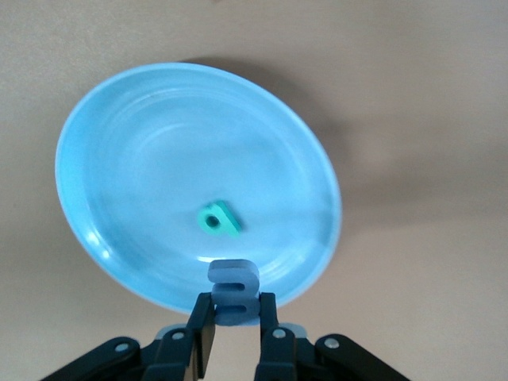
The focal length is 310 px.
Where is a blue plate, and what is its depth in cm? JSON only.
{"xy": [168, 139], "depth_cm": 20.9}
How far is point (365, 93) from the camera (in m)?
0.183
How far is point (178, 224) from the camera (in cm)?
24.3
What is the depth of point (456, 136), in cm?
18.7
